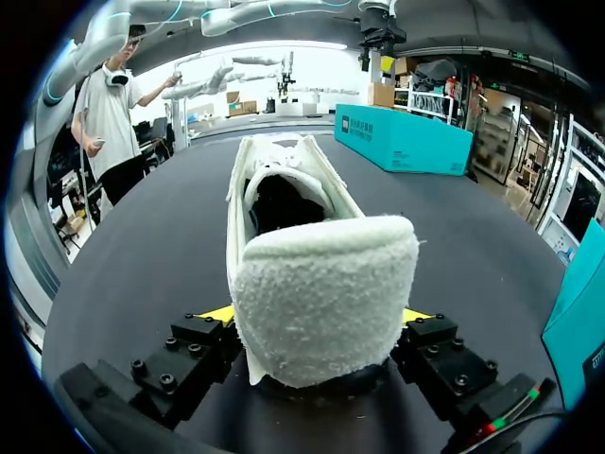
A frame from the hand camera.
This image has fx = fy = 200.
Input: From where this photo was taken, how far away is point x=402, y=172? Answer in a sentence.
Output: The depth is 16.2 inches.
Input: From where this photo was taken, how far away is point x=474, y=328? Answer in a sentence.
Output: The depth is 4.7 inches.
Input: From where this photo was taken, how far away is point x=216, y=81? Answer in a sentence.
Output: The depth is 42.2 inches.
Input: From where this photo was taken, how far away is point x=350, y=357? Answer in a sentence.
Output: The depth is 2.4 inches.
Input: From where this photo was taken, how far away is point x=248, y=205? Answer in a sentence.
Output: The depth is 4.6 inches.
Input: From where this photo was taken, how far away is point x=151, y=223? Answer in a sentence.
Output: The depth is 9.2 inches.
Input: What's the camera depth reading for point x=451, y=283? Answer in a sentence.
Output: Its depth is about 6.4 inches.
